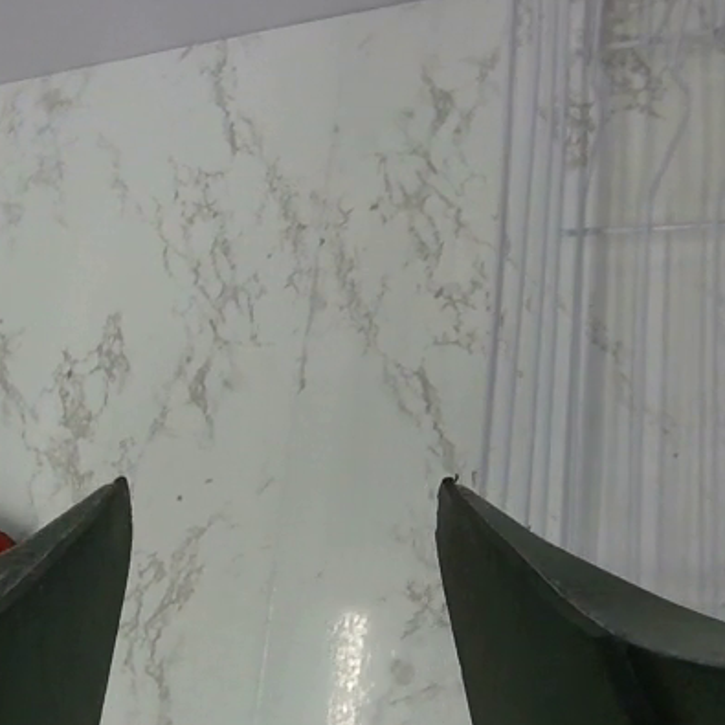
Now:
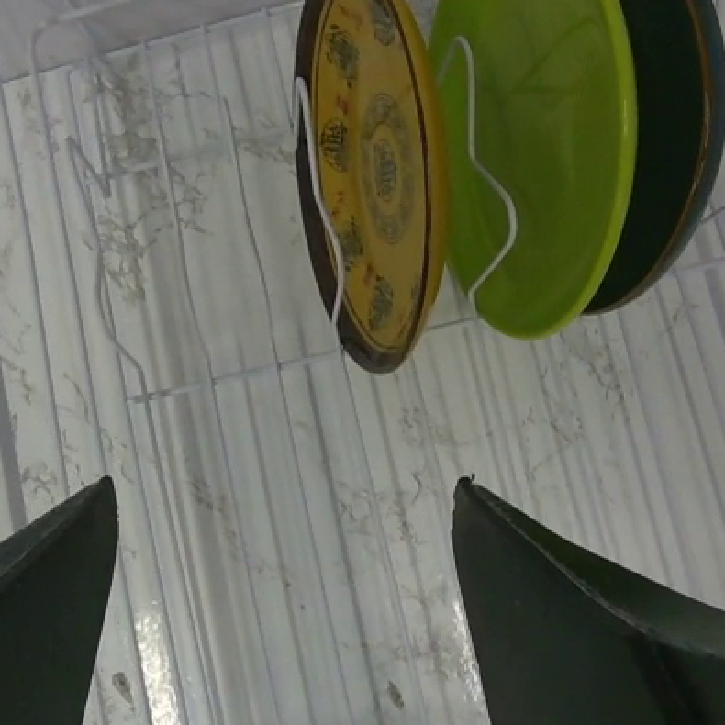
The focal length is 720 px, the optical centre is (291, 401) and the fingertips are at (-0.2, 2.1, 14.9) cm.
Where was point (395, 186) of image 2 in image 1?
out of view
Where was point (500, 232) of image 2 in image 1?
out of view
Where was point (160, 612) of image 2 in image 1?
[535, 432]
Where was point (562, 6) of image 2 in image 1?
out of view
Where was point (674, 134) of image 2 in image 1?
out of view
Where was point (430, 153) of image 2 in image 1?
out of view
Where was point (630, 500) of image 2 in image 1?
out of view
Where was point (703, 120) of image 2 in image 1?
out of view
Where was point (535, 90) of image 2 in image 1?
out of view
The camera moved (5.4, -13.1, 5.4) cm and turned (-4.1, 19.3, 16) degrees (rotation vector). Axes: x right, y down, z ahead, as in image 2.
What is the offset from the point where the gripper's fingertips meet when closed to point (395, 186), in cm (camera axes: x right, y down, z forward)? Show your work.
Same point in image 1: out of view, so can't triangulate
Depth ~ 26.3 cm
Right of the camera = (x - centre x) * depth / focal length = (395 - 291) * 26.3 / 720 = 3.8 cm
Down from the camera = (y - centre y) * depth / focal length = (186 - 401) * 26.3 / 720 = -7.9 cm
Offset = (right, down, depth) - fingertips = (3.8, -7.9, 26.3) - (-0.2, 2.1, 14.9) = (4.0, -10.0, 11.4) cm
Would closing now pinch that exact spot? no
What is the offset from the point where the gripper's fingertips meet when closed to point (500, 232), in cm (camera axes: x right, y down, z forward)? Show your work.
Same point in image 1: out of view, so can't triangulate
Depth ~ 27.2 cm
Right of the camera = (x - centre x) * depth / focal length = (500 - 291) * 27.2 / 720 = 7.9 cm
Down from the camera = (y - centre y) * depth / focal length = (232 - 401) * 27.2 / 720 = -6.4 cm
Offset = (right, down, depth) - fingertips = (7.9, -6.4, 27.2) - (-0.2, 2.1, 14.9) = (8.1, -8.5, 12.3) cm
Would closing now pinch that exact spot? no
